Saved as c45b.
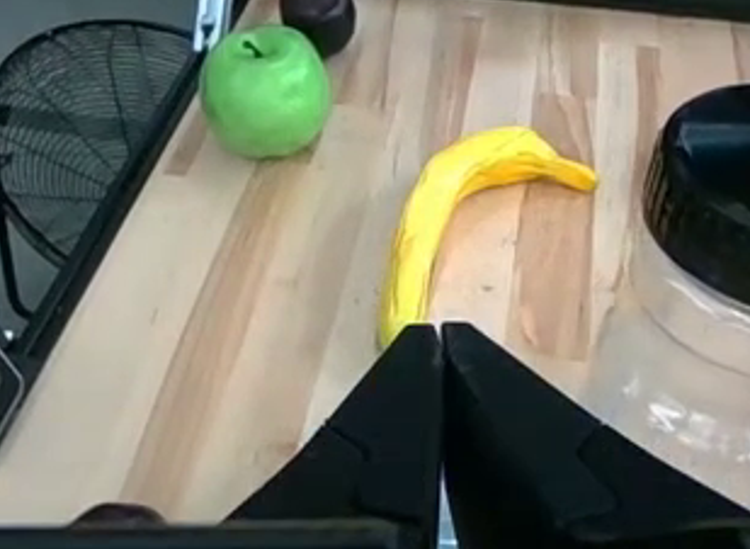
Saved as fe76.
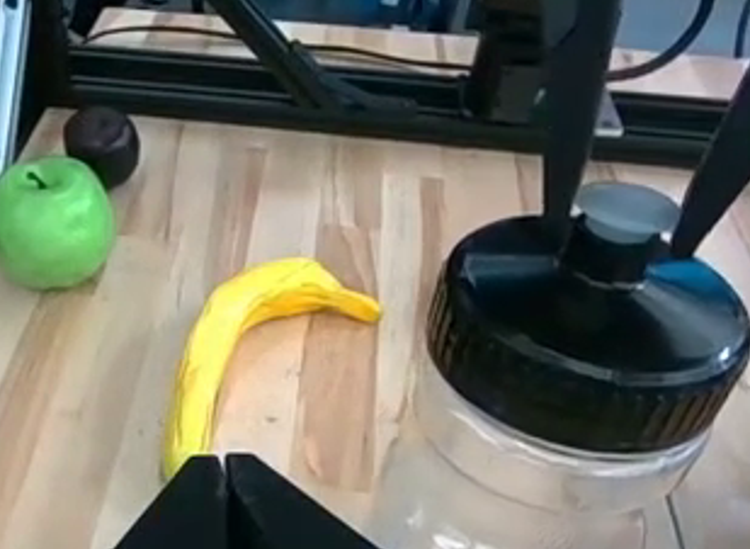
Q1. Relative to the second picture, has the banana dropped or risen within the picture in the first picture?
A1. risen

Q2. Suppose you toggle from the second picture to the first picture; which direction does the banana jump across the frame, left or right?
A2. right

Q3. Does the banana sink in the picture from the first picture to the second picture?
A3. yes

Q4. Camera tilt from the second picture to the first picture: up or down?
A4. down

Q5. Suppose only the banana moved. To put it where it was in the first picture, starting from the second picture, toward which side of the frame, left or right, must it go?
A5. right

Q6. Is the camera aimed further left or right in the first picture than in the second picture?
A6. left

